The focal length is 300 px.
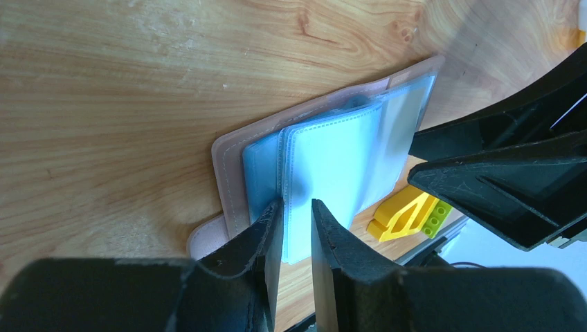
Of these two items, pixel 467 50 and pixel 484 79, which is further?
pixel 484 79

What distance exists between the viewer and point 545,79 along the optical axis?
0.181m

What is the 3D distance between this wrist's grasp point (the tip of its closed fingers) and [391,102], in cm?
7.5

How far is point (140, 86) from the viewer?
0.276ft

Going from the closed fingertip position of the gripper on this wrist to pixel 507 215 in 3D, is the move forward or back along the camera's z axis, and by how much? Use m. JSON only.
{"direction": "forward", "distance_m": 0.030}

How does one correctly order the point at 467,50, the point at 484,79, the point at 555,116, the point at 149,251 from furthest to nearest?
1. the point at 484,79
2. the point at 467,50
3. the point at 555,116
4. the point at 149,251

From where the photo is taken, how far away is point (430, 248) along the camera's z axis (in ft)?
1.963

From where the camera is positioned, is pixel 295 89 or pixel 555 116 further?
pixel 555 116

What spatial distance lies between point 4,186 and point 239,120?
6.9cm

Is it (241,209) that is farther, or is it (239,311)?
(241,209)

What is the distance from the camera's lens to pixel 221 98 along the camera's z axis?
0.104 m

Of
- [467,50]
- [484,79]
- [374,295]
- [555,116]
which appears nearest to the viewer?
[374,295]

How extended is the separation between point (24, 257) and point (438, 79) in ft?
0.772

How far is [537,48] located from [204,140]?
0.404 m

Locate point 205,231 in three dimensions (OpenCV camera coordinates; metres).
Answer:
(-0.042, 0.028, 0.134)

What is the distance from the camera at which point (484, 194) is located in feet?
0.566

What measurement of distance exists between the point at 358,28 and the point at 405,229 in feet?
0.791

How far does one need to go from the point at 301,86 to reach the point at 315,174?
4.4cm

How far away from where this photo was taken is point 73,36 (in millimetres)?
68

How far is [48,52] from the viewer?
67mm

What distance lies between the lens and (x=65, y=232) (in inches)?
3.63

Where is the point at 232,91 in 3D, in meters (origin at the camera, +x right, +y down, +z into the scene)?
(-0.023, -0.027, 0.105)

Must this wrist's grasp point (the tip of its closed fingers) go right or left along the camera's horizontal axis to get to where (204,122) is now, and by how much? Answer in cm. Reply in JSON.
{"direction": "left", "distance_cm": 3.1}

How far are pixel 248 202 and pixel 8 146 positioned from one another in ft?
0.270

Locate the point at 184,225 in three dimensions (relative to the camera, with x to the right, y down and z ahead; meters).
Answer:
(-0.048, 0.024, 0.124)

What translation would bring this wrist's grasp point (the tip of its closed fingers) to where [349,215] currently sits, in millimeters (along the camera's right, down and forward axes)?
(34, 13, 48)

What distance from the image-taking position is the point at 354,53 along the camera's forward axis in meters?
0.136
